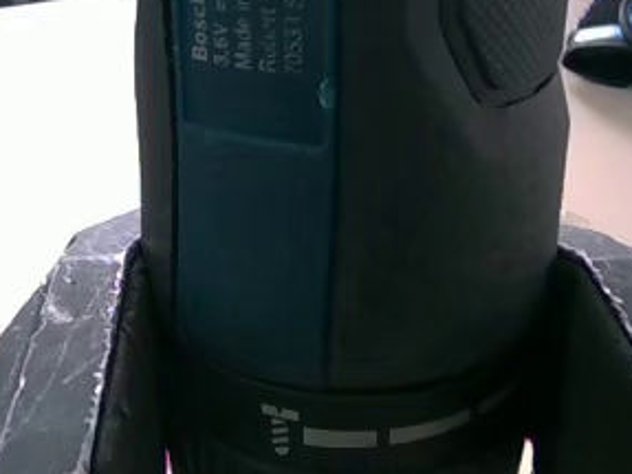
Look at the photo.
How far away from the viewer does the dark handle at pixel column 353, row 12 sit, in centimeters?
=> 6.0 cm
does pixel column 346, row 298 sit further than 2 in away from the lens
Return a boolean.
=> true
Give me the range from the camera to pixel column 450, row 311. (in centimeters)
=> 7.2 cm
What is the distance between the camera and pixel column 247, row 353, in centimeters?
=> 7.5 cm
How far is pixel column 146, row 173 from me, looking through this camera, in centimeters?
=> 7.4 cm
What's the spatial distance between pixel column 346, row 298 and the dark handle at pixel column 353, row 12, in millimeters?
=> 23 mm
